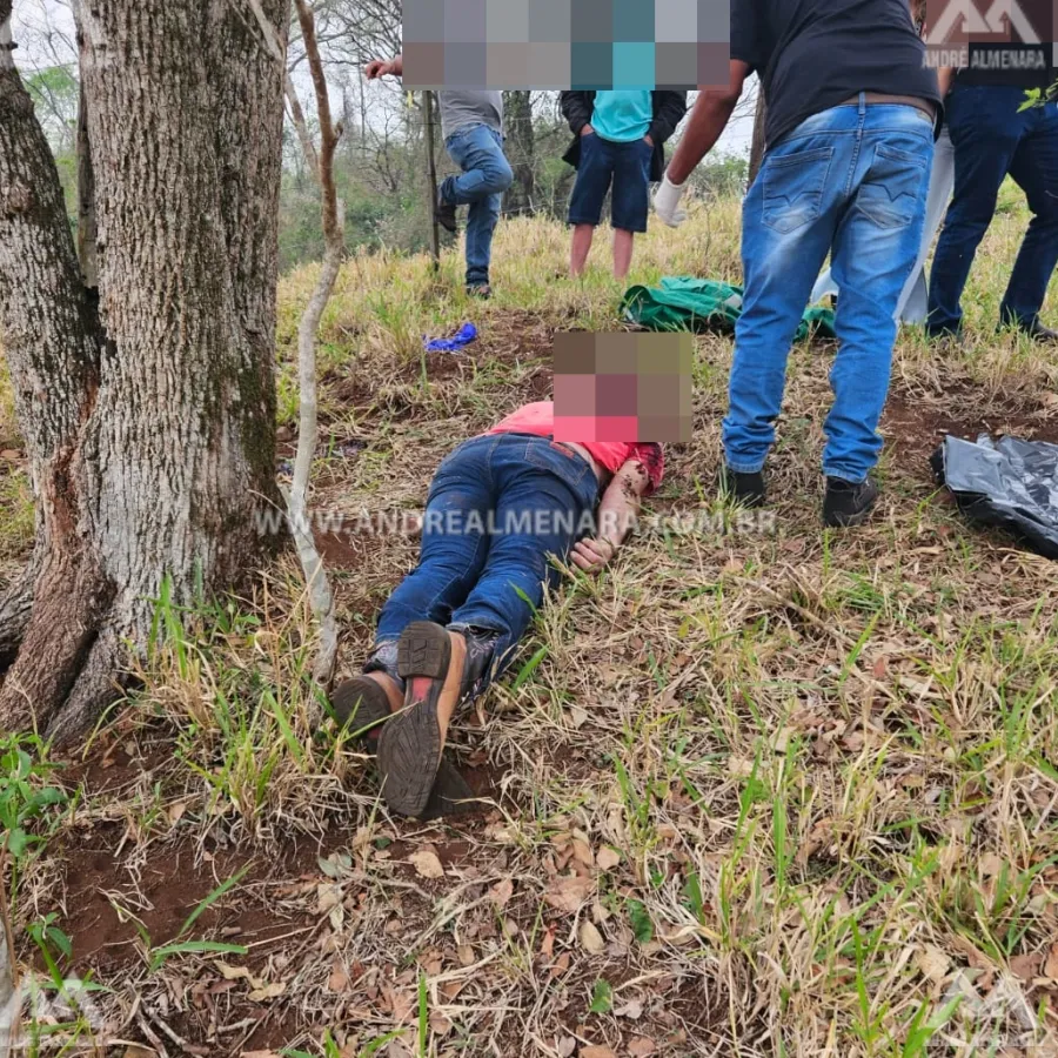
- Please tell me whether the green folded tarp @ column 703, row 308 or the blue jeans @ column 871, row 269 is farther from the camera.
- the green folded tarp
- How far does the brown leather boot @ column 421, row 715 lie from the point of view of this shot in metres? No need to be exact.
- 1.8 m
- Estimate how far the blue jeans @ column 871, row 269 lies from the brown leather boot @ column 421, row 715 in the physical scene. (in metres) No need to be exact.
- 1.4 m
- Farther one, the surface at column 975, row 816 or the surface at column 256, row 104?
- the surface at column 256, row 104
